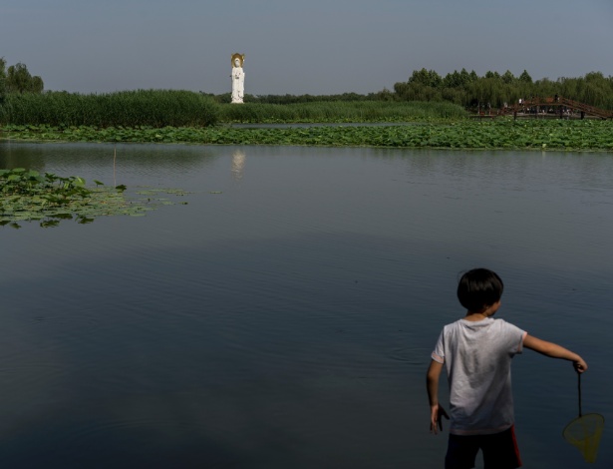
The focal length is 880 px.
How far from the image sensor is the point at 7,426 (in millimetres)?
4566

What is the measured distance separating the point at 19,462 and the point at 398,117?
5866 centimetres

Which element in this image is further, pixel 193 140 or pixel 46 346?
pixel 193 140

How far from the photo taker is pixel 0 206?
41.9 ft

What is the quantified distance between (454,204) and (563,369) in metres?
8.61

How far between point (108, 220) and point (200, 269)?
387 centimetres

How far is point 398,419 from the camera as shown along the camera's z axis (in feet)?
15.5

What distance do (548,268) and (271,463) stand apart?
16.9ft

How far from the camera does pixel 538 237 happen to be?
34.9ft

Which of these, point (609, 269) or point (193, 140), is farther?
point (193, 140)

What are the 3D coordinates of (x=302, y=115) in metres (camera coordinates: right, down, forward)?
(-0.26, -7.73, 56.91)

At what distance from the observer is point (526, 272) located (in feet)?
27.6

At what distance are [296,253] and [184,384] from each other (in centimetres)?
431

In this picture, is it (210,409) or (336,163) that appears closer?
(210,409)

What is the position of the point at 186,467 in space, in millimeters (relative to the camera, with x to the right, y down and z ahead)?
(-565, 1099, 4141)

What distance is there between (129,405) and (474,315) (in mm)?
2352

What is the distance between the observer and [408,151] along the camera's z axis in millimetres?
27531

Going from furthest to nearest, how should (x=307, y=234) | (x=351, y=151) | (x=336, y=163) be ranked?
(x=351, y=151) → (x=336, y=163) → (x=307, y=234)

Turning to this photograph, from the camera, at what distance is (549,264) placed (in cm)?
888

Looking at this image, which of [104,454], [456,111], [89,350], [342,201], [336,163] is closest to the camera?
[104,454]

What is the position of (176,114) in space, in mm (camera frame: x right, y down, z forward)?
(-6045, -5603, 40906)

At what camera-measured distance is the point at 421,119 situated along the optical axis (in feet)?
205

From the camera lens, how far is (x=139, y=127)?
39688mm
